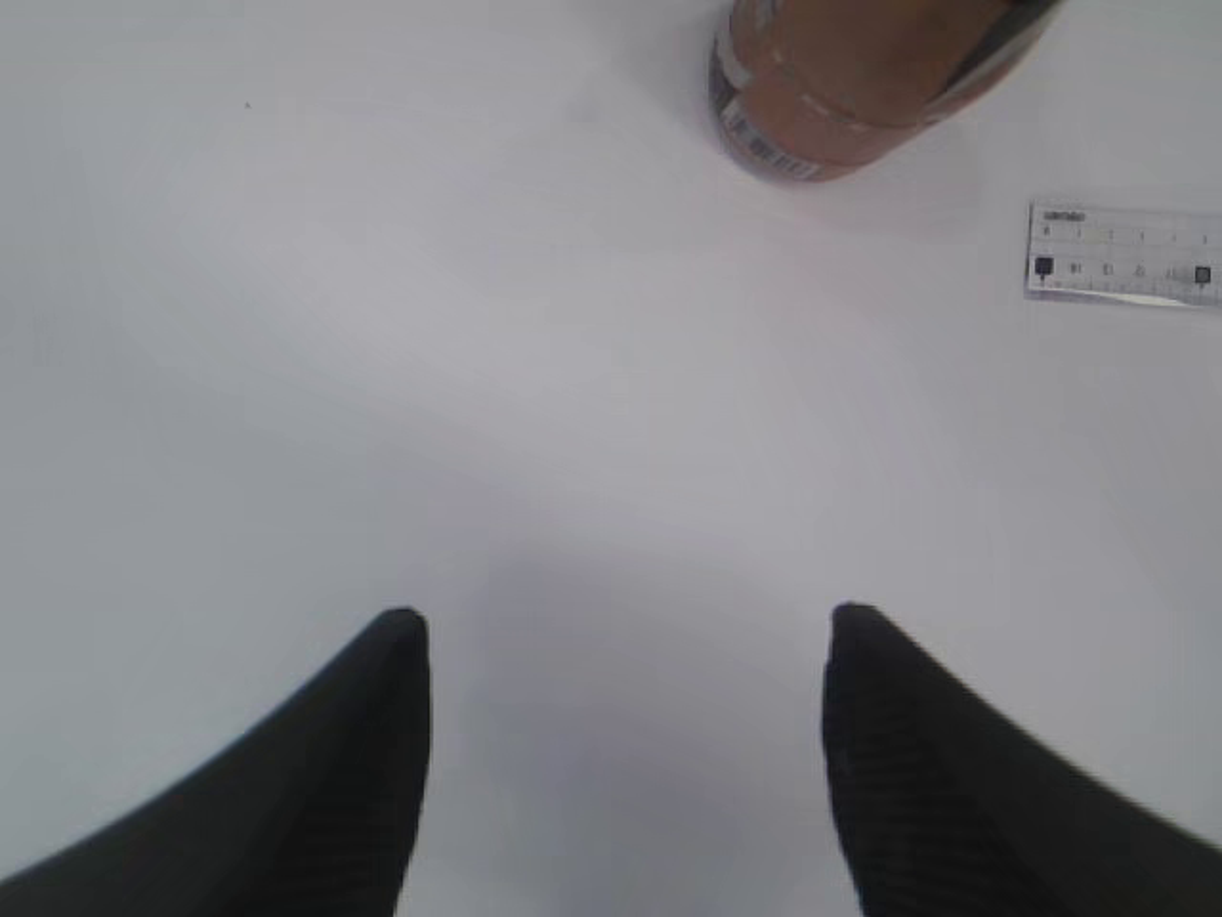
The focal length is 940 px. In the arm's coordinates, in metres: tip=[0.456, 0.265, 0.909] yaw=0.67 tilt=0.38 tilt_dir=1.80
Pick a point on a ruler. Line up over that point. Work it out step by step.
Ruler: at (1089, 253)
Spot straight below the gripper: (534, 527)
Gap right in the image: about 0.168 m
Gap up in the image: about 0.081 m
Image right, in the arm's axes = (cos(yaw), sin(yaw)) = (cos(0.67), sin(0.67)) = (0.784, 0.621)
Image up, in the arm's axes = (-sin(yaw), cos(yaw)) = (-0.621, 0.784)
Move = gap right * image right + gap up * image up = 0.168 * (0.784, 0.621) + 0.081 * (-0.621, 0.784) = (0.081, 0.168) m
New position = tip + move = (0.456, 0.265) + (0.081, 0.168) = (0.537, 0.433) m
Distance to move = sqrt(0.081^2 + 0.168^2) = 0.187 m
Lined up already (within 0.02 m)? 0.187 >= 0.02, so no
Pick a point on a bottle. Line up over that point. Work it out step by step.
Bottle: at (821, 85)
Spot straight below the gripper: (534, 527)
Gap right in the image: about 0.056 m
Gap up in the image: about 0.105 m
Image right, in the arm's axes = (cos(yaw), sin(yaw)) = (cos(0.67), sin(0.67)) = (0.784, 0.621)
Image up, in the arm's axes = (-sin(yaw), cos(yaw)) = (-0.621, 0.784)
Move = gap right * image right + gap up * image up = 0.056 * (0.784, 0.621) + 0.105 * (-0.621, 0.784) = (-0.021, 0.117) m
New position = tip + move = (0.456, 0.265) + (-0.021, 0.117) = (0.435, 0.382) m
Distance to move = sqrt((-0.021)^2 + 0.117^2) = 0.119 m
Lined up already (within 0.02 m)? 0.119 >= 0.02, so no
